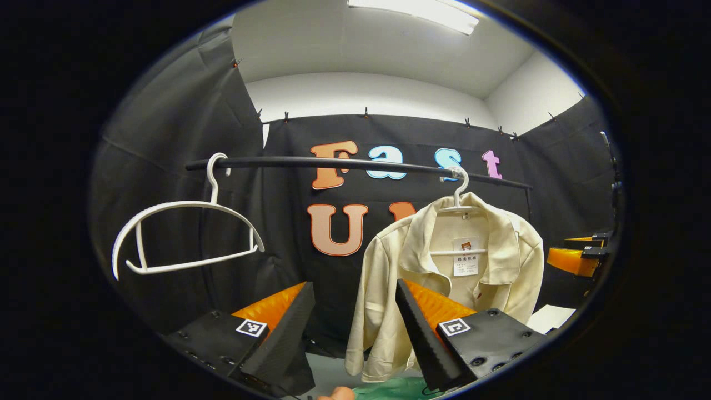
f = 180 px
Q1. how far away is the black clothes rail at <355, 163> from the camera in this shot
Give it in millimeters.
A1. 282 mm

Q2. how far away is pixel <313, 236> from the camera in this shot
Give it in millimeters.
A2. 935 mm

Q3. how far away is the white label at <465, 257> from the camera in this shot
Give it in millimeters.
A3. 287 mm

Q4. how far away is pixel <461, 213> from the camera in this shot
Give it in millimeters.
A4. 312 mm

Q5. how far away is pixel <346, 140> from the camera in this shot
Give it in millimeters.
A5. 1047 mm

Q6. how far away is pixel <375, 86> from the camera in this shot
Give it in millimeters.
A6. 1773 mm

